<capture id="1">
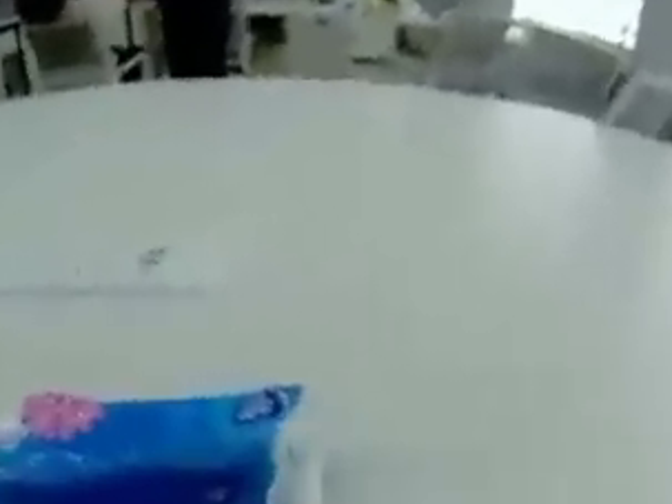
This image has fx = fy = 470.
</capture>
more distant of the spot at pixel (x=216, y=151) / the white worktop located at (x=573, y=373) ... The spot at pixel (x=216, y=151).
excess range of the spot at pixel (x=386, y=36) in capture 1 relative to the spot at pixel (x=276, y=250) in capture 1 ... 245.0 cm.
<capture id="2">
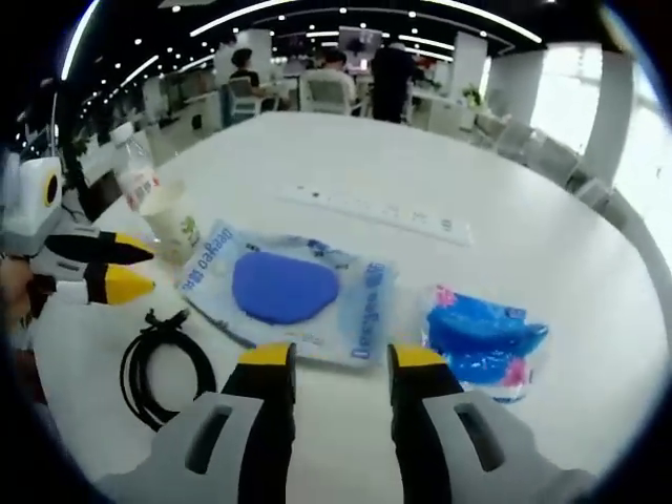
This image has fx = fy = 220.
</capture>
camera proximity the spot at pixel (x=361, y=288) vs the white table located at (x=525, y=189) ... The spot at pixel (x=361, y=288).
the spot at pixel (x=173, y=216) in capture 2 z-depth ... 18.4 cm.
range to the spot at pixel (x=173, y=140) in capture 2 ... 303.8 cm.
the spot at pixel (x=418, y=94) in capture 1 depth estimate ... 76.3 cm.
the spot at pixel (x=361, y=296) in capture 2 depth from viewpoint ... 18.4 cm.
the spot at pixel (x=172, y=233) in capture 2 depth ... 19.2 cm.
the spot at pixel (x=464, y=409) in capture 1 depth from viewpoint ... 20.6 cm.
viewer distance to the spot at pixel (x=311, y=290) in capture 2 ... 19.3 cm.
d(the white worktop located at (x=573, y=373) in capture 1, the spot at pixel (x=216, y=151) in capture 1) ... 37.5 cm.
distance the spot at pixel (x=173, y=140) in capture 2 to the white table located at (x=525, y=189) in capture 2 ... 493.1 cm.
